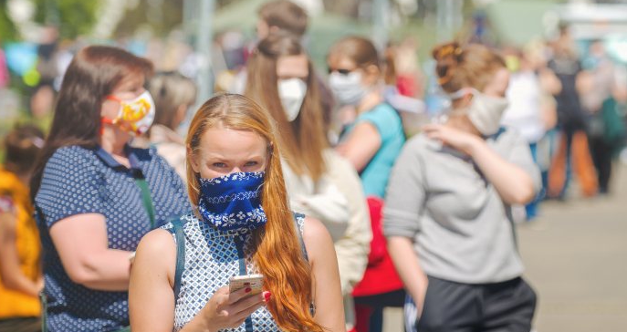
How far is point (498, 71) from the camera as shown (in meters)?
9.46

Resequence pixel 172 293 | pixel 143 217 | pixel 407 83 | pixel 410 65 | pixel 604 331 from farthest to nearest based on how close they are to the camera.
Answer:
pixel 410 65, pixel 407 83, pixel 604 331, pixel 143 217, pixel 172 293

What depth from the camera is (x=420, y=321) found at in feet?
29.9

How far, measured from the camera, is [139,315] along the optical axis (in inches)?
240

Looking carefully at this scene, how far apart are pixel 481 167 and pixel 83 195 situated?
193 centimetres

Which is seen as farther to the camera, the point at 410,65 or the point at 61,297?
the point at 410,65

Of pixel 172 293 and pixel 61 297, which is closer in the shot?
pixel 172 293

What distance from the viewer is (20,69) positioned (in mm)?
58612

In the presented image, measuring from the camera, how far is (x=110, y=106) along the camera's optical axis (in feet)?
26.6

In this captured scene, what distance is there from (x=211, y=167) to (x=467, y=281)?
2.98 m

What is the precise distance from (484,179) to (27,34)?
5527 cm

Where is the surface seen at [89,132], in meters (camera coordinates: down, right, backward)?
(-0.11, -0.77, -8.04)

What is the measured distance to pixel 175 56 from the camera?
39346 mm

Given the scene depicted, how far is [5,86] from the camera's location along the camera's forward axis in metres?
53.0

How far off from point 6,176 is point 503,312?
372 centimetres

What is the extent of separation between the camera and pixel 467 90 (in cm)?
933

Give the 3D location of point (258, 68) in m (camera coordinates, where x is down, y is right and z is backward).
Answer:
(-0.40, -0.23, -9.75)

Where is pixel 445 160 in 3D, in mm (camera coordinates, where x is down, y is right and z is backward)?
(-20, 517, -9151)

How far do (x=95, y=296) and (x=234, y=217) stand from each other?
1.70 metres

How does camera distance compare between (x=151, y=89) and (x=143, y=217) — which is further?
(x=151, y=89)

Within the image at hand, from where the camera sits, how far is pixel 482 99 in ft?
30.3

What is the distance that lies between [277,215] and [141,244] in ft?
1.21

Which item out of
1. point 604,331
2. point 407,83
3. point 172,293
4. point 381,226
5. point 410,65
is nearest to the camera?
point 172,293
